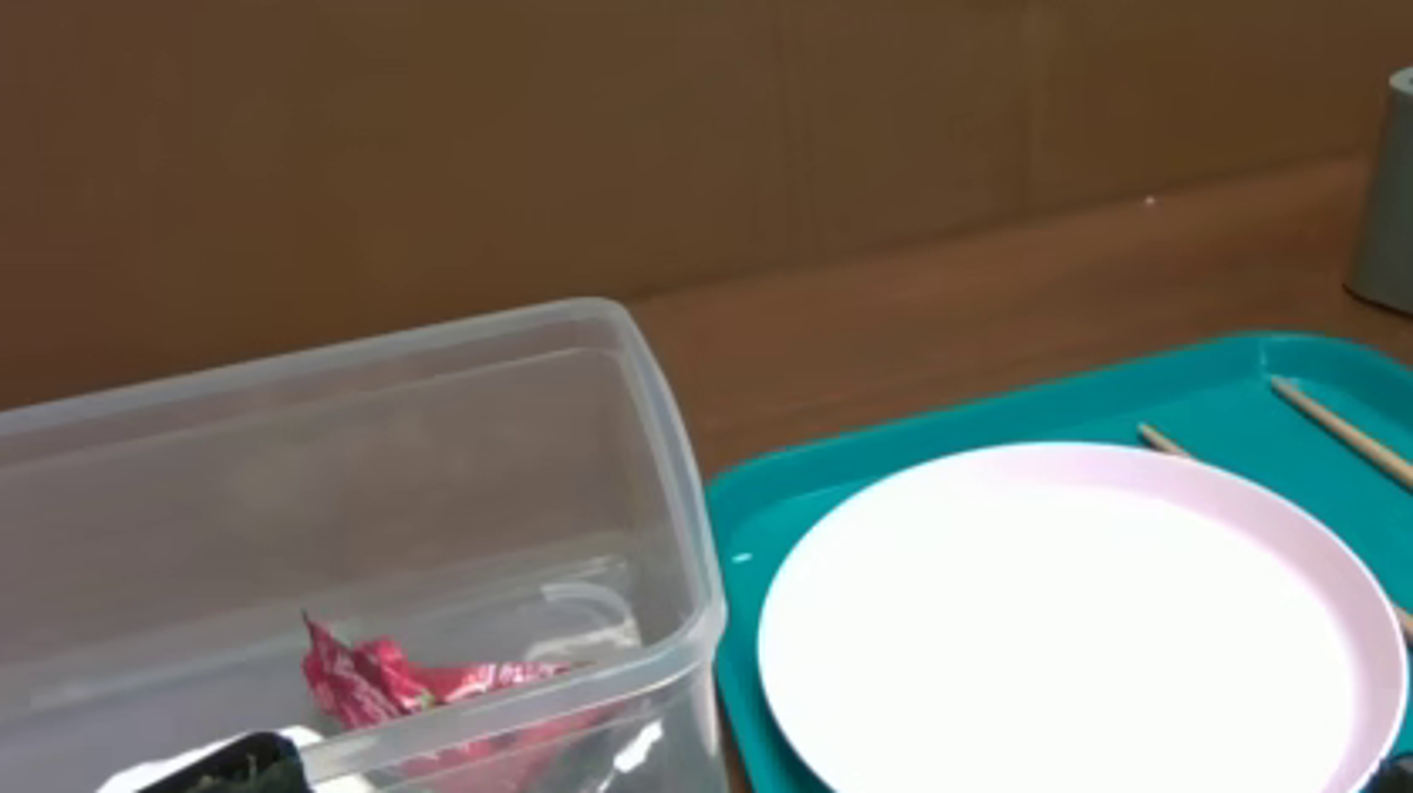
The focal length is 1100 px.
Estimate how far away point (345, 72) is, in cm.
51.8
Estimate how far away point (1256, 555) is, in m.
0.360
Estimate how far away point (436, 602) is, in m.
0.384
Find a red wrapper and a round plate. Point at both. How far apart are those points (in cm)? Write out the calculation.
Red wrapper: pixel (372, 686), depth ~ 34.3 cm
Round plate: pixel (1084, 659), depth ~ 33.7 cm
Difference across the image ~ 22.2 cm
Depth difference = 34.3 - 33.7 = 0.6 cm
Total distance = sqrt(difference across the image**2 + depth difference**2) = sqrt(22.2**2 + 0.6**2) = 22.2 cm
